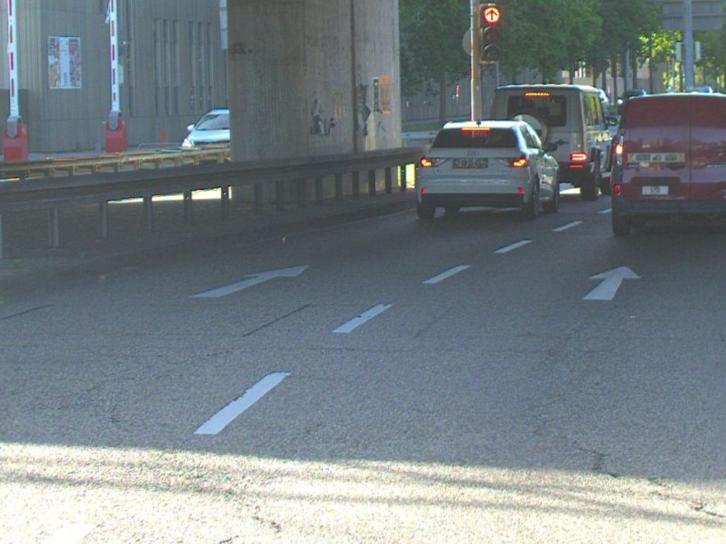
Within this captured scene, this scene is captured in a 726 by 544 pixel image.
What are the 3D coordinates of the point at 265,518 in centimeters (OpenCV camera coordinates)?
(-34, 86, 993)

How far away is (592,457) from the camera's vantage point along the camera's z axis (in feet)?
38.3

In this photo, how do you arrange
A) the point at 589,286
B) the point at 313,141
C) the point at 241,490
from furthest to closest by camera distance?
the point at 313,141 > the point at 589,286 > the point at 241,490

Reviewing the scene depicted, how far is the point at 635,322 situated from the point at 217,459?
24.8ft

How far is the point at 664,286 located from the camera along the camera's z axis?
73.0 ft

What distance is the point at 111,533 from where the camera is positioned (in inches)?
376

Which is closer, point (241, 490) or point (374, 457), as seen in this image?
point (241, 490)

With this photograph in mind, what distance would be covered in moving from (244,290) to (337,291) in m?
0.72

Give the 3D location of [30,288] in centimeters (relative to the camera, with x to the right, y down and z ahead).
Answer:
(-259, 13, 2197)

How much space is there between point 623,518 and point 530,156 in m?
30.1

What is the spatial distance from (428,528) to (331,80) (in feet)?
112

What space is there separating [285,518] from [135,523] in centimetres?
53

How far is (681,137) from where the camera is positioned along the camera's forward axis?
3491 cm

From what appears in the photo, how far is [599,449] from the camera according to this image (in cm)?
1210

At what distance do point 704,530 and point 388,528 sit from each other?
43.5 inches

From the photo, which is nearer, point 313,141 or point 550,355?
point 550,355

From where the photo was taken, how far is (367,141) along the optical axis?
137 feet

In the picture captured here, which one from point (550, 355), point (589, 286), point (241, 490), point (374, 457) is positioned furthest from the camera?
point (589, 286)

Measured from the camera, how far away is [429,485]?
1085 cm

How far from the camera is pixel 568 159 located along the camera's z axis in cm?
4135

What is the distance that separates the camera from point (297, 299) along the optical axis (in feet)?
68.4

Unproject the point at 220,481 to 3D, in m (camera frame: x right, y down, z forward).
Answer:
(-0.55, 0.80, 10.94)
